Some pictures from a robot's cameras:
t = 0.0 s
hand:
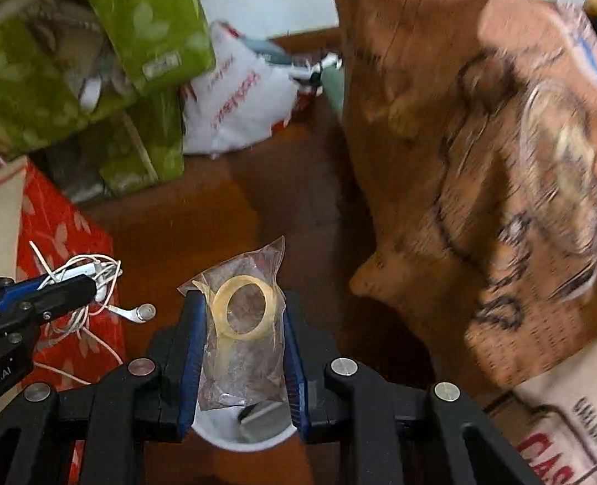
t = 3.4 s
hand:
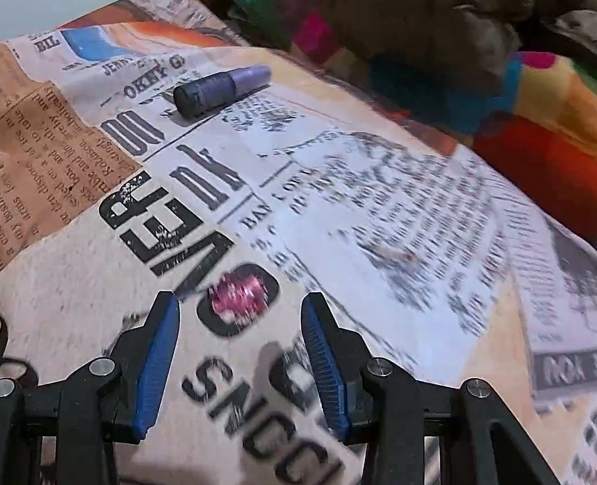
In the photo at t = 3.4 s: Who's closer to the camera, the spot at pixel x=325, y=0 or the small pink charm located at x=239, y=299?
The small pink charm located at x=239, y=299 is closest.
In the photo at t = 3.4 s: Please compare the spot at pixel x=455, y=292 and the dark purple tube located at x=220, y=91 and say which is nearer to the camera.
Should be the spot at pixel x=455, y=292.
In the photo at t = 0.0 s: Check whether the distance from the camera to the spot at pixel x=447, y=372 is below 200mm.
No
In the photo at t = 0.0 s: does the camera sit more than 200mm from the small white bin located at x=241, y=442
Yes
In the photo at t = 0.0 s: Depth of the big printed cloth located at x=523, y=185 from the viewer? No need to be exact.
That's 204mm.
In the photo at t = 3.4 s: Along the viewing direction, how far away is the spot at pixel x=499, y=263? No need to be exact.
189mm from the camera.
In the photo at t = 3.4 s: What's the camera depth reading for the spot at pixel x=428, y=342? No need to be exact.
I'd estimate 158mm.
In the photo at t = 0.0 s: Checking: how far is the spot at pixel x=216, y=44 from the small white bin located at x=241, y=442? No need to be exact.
That's roughly 755mm.
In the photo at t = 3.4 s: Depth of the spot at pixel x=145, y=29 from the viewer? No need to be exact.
It's about 318mm away.
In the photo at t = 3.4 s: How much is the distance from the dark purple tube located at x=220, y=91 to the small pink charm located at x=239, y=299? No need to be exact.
Around 160mm.
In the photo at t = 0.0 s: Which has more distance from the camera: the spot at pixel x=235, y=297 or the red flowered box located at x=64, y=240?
The red flowered box located at x=64, y=240 is farther.
